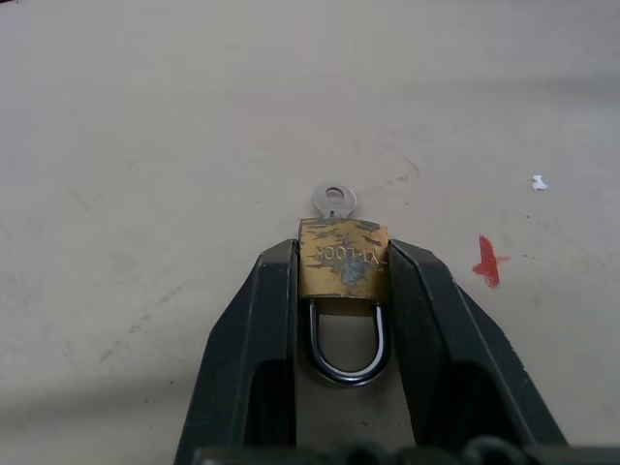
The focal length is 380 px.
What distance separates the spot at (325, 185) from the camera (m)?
0.121m.

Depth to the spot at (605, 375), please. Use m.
0.093m.

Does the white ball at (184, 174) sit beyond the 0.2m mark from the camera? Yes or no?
Not in the image.

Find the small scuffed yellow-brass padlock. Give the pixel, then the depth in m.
(342, 259), 0.091m

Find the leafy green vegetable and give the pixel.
Not visible.

